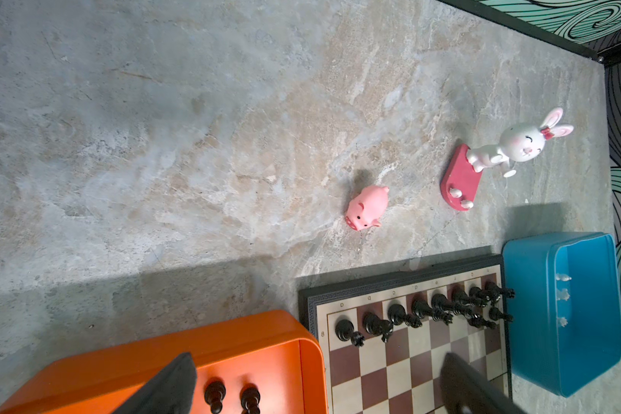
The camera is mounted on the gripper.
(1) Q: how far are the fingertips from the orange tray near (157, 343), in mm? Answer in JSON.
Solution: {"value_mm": 146}
